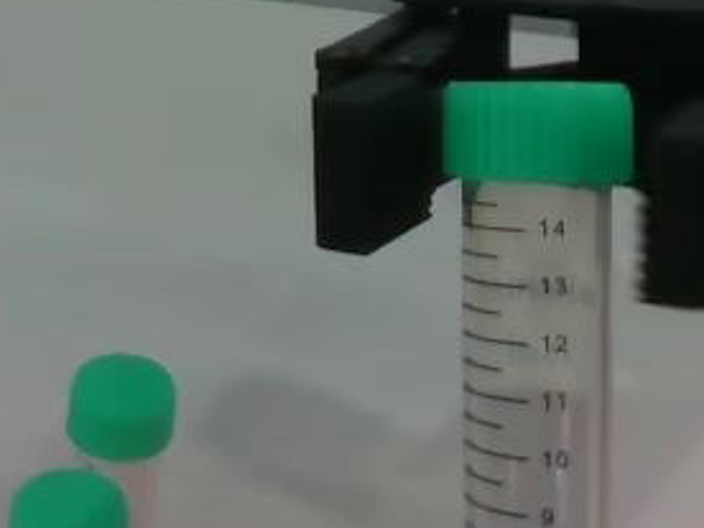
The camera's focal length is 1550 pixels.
Can you estimate how wide the green cap at pixel (123, 394) actually is? (in cm) Tell me briefly.
=> Roughly 2.0 cm.
